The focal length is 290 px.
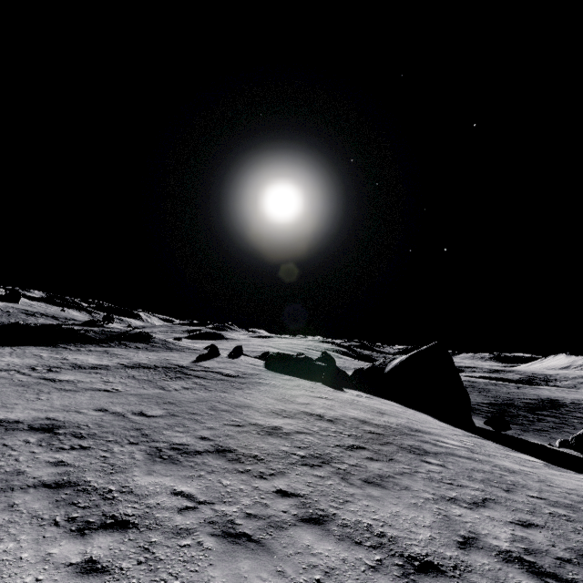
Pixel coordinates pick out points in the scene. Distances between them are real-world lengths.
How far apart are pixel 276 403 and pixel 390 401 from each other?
12.5 meters

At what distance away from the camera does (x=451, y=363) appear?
1111 inches

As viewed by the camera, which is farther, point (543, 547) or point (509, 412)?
point (509, 412)

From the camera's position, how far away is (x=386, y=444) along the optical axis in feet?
38.6

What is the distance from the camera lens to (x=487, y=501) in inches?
315

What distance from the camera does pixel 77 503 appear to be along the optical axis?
6.03 meters

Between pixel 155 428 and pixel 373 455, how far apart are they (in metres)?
8.01

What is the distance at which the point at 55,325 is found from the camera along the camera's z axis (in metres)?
35.0

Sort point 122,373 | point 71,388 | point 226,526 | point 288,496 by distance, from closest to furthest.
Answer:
point 226,526
point 288,496
point 71,388
point 122,373

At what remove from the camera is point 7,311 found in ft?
163

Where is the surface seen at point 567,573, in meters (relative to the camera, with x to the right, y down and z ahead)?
(5.21, 5.33, 5.51)

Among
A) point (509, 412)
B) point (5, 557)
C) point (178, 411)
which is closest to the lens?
point (5, 557)

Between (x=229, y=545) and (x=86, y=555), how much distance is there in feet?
7.57

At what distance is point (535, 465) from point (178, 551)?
1446 cm

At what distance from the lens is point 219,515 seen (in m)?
6.17

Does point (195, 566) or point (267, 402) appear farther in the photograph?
point (267, 402)

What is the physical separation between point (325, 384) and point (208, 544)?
73.5ft

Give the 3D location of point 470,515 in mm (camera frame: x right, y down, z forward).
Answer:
(4409, 5508, 7180)

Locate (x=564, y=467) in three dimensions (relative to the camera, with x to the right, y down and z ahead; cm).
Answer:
(1204, 778, 1286)

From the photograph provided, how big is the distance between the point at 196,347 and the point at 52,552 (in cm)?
3818

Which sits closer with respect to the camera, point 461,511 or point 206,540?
point 206,540

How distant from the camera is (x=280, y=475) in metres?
8.16

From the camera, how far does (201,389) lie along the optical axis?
58.7 feet
